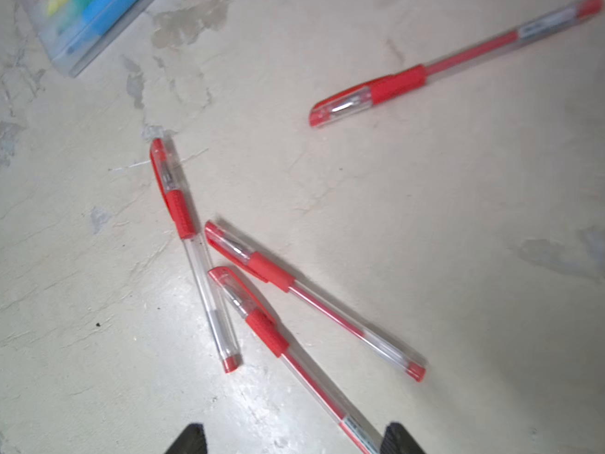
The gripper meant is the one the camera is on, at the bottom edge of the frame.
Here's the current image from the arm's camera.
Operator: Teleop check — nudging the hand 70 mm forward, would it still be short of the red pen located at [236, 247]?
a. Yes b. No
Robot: a. Yes
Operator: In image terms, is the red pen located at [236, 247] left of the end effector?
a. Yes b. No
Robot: a. Yes
